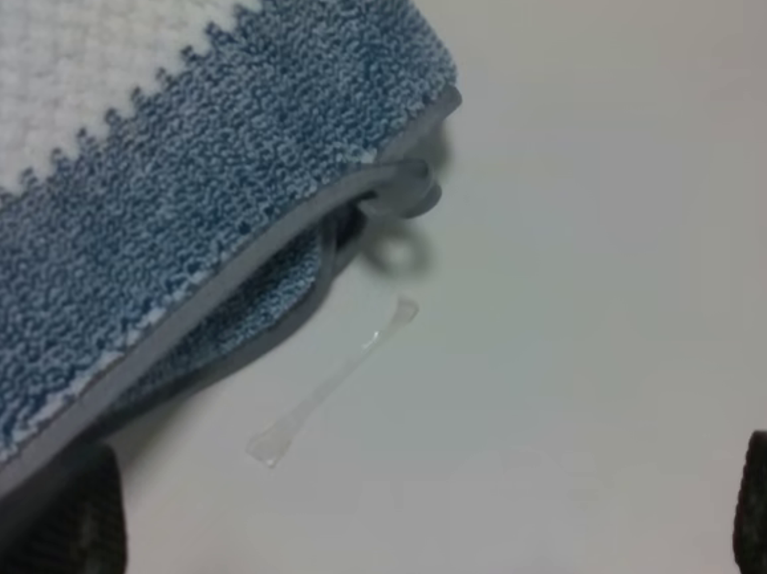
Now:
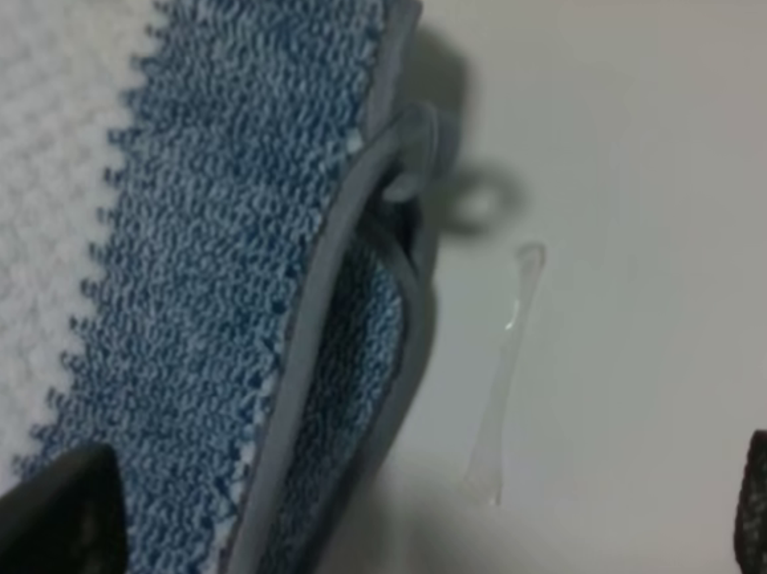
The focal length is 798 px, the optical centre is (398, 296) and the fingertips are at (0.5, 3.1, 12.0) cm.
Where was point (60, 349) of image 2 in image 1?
[57, 144]
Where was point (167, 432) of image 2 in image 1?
[103, 261]
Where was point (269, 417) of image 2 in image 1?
[187, 299]
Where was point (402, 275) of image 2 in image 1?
[325, 264]
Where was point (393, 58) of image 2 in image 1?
[427, 123]
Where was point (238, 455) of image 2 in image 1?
[148, 311]
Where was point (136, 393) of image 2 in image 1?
[95, 216]
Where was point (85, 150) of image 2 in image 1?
[183, 22]
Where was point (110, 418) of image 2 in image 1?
[64, 221]
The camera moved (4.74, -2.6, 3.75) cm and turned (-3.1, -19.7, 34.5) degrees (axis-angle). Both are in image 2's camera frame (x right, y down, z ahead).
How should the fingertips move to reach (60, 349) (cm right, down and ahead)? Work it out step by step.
Same point in image 1: (57, 144)
Lens distortion: small
With the camera's turn undone = (57, 144) rotated by (3.1, 19.7, -34.5) degrees = (300, 243)
Parallax in x = 300 - 60 = 240 px
Pixels from centre = 300 - 398 = -98 px
Depth = (focal length * move right - pixels from centre * move ahead) / parallax = (798 * 4.74 - (-98) * 3.75) / 240 = (3782.52 - (-367.5)) / 240 = 4150.02 / 240 = 17.3 cm
Right of the camera = (x - centre x) * depth / focal length = (60 - 398) * 17.3 / 798 = -7.3 cm
Down from the camera = (y - centre y) * depth / focal length = (349 - 296) * 17.3 / 798 = 1.1 cm
Offset = (right, down, depth) - fingertips = (-7.3, 1.1, 17.3) - (0.5, 3.1, 12.0) = (-7.8, -2.0, 5.3) cm
Would the fingertips close on that exact spot? no
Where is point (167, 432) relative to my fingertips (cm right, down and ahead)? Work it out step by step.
Same point in image 1: (103, 261)
Lens distortion: small
With the camera's turn undone = (103, 261) rotated by (3.1, 19.7, -34.5) degrees = (392, 308)
Parallax in x = 392 - 167 = 225 px
Pixels from centre = 392 - 398 = -6 px
Depth = (focal length * move right - pixels from centre * move ahead) / parallax = (798 * 4.74 - (-6) * 3.75) / 225 = (3782.52 - (-22.5)) / 225 = 3805.02 / 225 = 16.9 cm
Right of the camera = (x - centre x) * depth / focal length = (167 - 398) * 16.9 / 798 = -4.9 cm
Down from the camera = (y - centre y) * depth / focal length = (432 - 296) * 16.9 / 798 = 2.9 cm
Offset = (right, down, depth) - fingertips = (-4.9, 2.9, 16.9) - (0.5, 3.1, 12.0) = (-5.4, -0.2, 4.9) cm
Would the fingertips close on that exact spot? no
